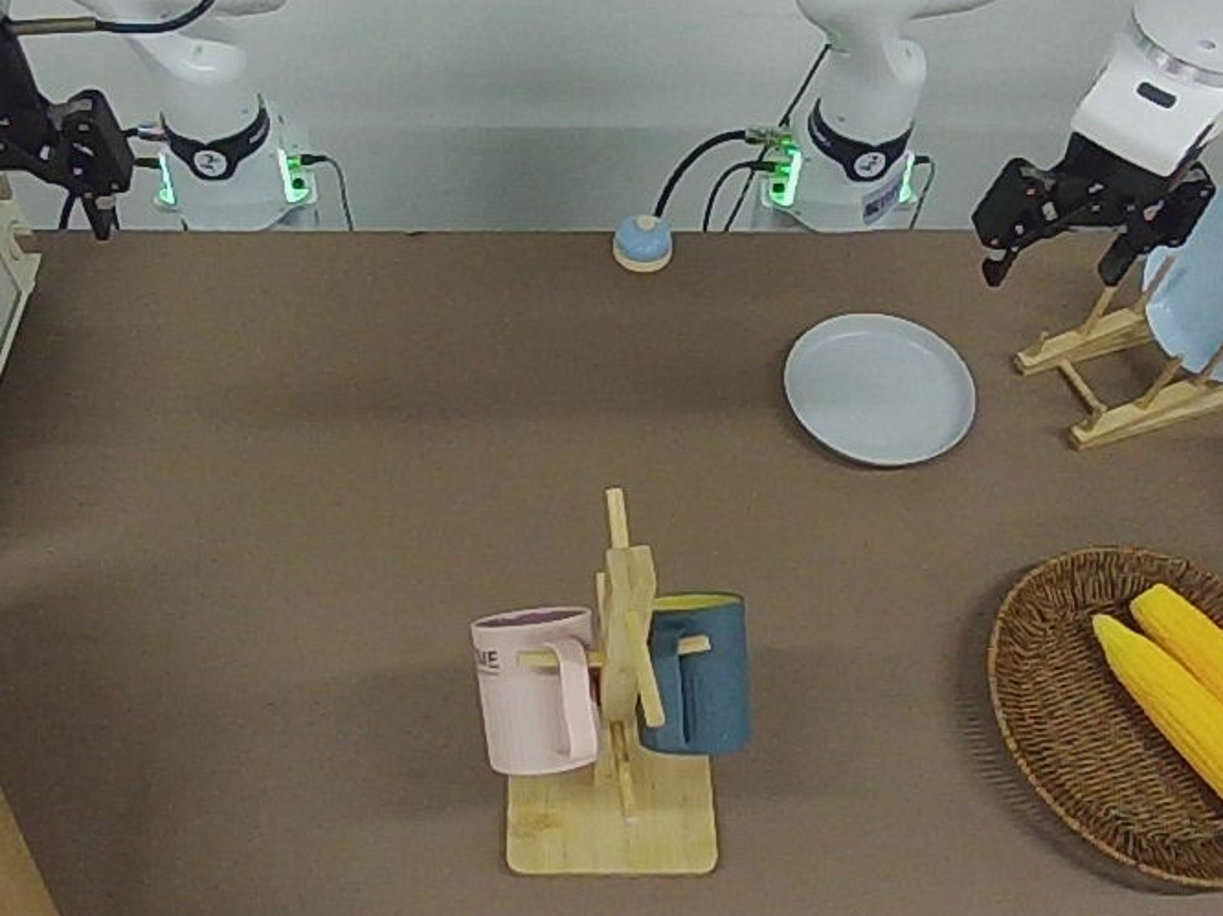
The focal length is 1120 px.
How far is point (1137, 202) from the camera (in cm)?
76.0
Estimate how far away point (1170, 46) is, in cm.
64.7
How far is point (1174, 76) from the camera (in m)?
0.65
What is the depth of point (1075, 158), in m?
0.74
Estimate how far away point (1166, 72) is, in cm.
65.5
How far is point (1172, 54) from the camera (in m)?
0.65
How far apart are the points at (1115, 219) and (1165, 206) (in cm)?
5.1
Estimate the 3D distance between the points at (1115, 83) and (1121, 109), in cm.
1.9
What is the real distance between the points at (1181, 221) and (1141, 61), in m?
0.17
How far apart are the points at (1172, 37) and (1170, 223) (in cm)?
20.1
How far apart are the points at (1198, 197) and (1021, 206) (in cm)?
12.5
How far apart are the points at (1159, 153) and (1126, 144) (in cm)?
1.8
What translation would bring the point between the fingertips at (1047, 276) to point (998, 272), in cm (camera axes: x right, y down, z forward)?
-4.7, 0.1, -2.5
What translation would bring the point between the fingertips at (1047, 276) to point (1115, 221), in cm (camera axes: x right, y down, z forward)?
2.1, -3.0, -6.1
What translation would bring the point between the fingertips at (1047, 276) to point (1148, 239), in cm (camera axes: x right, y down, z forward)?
5.3, -2.0, -4.3
